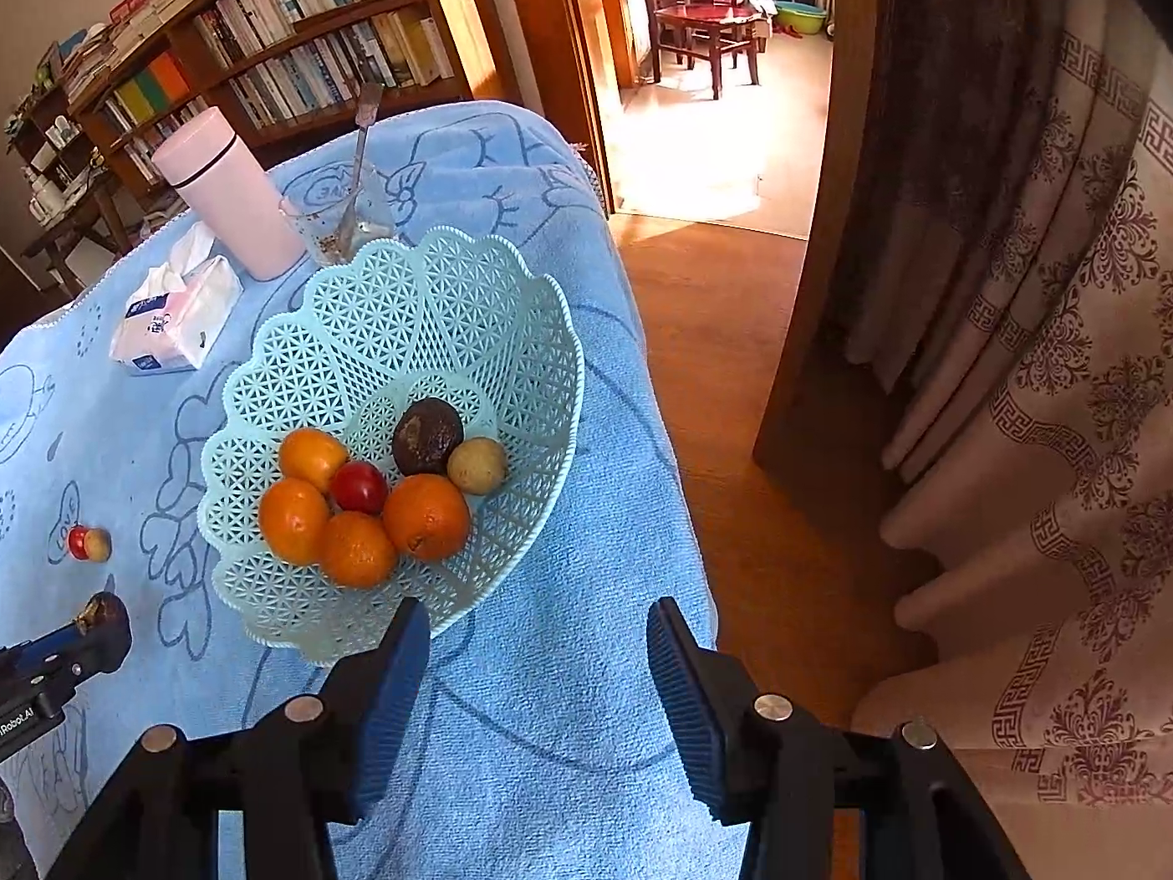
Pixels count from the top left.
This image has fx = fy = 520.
Considering only the vertical axis of the image, is the tan fruit at (477,467) down or up from the basket at (440,310)? Answer: down
is the tan fruit at (477,467) too wide for a gripper opening of 2 inches? Return a boolean. Answer: false
